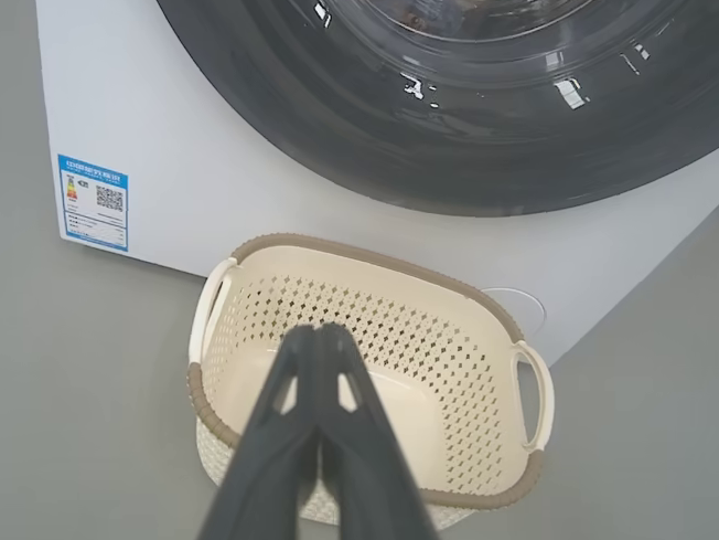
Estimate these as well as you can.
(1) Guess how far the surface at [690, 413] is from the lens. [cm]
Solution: 71.1 cm, roughly.
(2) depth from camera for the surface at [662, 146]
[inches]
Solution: 15.1 in from the camera.
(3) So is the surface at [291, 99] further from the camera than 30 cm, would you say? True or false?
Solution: true
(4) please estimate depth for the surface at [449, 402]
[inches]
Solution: 23.0 in from the camera.
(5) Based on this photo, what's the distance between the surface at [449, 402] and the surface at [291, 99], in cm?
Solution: Somewhere around 35.7 cm.
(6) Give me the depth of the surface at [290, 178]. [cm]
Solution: Looks like 48.3 cm.
